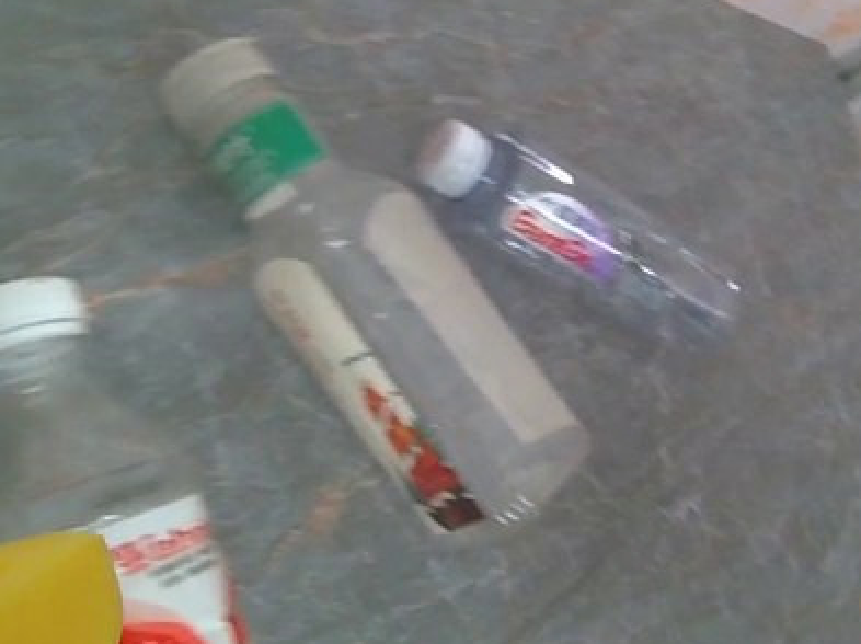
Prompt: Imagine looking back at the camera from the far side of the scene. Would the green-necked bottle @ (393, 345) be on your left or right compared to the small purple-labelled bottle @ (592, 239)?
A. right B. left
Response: A.

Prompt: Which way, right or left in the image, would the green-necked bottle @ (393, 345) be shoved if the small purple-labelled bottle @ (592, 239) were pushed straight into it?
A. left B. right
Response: A.

